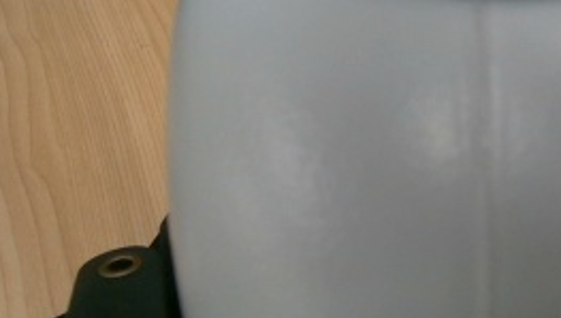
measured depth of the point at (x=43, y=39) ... 37 cm
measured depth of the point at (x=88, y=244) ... 26 cm
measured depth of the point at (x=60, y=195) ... 28 cm
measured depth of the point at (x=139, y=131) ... 31 cm
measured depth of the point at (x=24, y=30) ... 37 cm
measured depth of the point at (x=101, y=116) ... 32 cm
